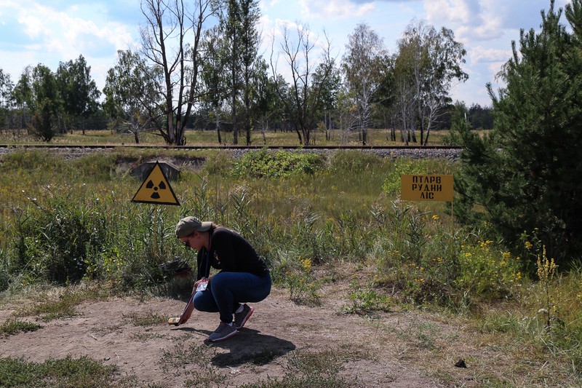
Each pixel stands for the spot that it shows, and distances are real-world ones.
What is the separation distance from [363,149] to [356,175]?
9.53ft

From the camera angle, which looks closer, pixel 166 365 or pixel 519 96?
pixel 166 365

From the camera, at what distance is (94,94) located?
74875mm

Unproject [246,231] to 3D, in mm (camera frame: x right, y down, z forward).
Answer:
(-694, 587, 8750)

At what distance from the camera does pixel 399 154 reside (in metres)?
18.8

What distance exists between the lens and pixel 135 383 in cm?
440

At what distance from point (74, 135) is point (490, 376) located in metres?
61.9

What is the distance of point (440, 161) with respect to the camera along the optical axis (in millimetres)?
17625

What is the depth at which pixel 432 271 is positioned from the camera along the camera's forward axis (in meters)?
6.93

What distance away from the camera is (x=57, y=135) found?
58.0 metres

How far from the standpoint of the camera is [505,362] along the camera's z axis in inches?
184

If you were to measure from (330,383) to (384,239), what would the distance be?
13.9 feet

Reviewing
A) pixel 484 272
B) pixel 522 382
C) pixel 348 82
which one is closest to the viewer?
pixel 522 382

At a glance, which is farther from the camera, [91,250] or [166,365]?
[91,250]

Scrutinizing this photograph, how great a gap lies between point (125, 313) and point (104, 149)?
15412 millimetres

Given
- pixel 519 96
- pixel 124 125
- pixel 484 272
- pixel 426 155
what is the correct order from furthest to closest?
pixel 124 125, pixel 426 155, pixel 519 96, pixel 484 272

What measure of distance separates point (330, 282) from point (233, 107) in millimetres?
30138

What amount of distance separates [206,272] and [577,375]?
3319mm

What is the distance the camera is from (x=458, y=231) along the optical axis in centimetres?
813

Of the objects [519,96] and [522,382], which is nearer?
[522,382]

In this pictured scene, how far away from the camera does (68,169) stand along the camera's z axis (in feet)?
61.0

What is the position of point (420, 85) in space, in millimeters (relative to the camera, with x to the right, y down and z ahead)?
(10350, -8640, 44938)

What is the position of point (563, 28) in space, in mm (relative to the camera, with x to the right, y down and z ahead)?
(4043, -2462, 8367)
